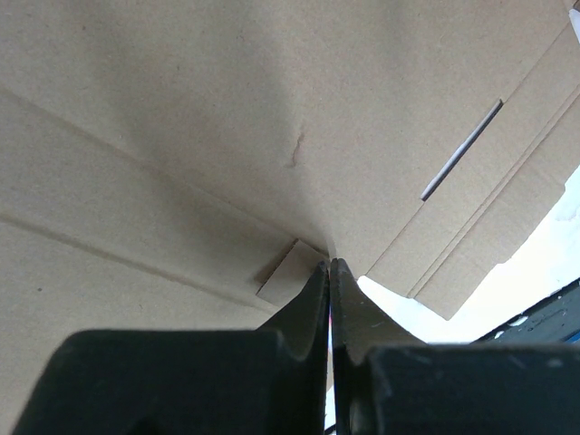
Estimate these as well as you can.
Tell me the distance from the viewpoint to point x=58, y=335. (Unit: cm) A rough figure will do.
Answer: 13 cm
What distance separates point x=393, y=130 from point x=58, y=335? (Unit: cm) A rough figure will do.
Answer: 13 cm
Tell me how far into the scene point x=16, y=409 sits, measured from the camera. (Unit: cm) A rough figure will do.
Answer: 14 cm
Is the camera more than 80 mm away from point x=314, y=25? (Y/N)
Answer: Y
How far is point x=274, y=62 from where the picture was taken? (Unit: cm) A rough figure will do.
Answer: 11 cm
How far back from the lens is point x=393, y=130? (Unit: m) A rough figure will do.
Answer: 0.13 m
